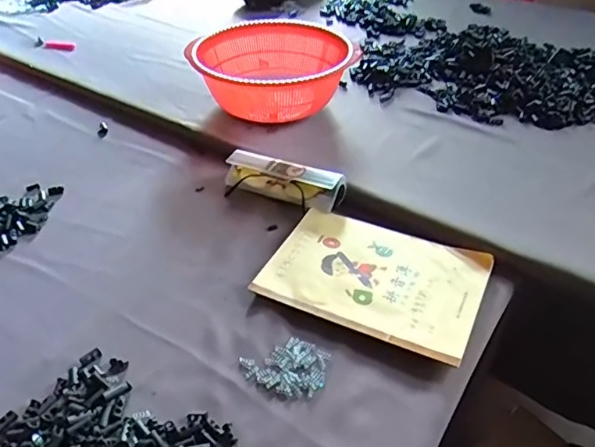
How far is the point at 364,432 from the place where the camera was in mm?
409

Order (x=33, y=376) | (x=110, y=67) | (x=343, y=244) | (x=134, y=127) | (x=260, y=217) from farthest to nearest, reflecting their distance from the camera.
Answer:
(x=110, y=67) > (x=134, y=127) > (x=260, y=217) > (x=343, y=244) > (x=33, y=376)

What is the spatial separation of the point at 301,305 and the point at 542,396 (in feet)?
1.246

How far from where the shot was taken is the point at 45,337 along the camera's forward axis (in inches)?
19.11

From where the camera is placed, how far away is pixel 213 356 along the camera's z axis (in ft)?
1.534

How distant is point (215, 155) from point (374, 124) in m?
0.234

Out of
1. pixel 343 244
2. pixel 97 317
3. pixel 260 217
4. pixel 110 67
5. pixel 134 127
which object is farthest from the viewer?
pixel 110 67

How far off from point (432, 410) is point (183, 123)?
1.806 ft

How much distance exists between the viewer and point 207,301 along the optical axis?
0.516m

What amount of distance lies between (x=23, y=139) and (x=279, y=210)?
1.416 feet

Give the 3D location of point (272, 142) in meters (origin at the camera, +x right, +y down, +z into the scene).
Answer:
(-0.037, -0.117, 0.750)

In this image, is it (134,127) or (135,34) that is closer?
(134,127)

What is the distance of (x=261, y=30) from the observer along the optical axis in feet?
2.786

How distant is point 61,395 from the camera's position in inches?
17.01

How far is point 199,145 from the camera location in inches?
29.29

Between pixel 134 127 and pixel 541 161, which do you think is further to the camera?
pixel 134 127

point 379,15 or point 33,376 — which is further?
point 379,15

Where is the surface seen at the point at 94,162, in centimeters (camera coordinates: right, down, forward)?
(-28.1, -8.4, 71.8)

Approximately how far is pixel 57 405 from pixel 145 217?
24.5 centimetres

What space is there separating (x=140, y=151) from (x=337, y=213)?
312 millimetres

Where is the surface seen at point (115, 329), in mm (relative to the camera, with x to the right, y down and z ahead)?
(-172, 100, 489)

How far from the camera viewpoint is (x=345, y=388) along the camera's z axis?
0.439 metres

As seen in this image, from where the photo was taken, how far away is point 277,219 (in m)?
0.617
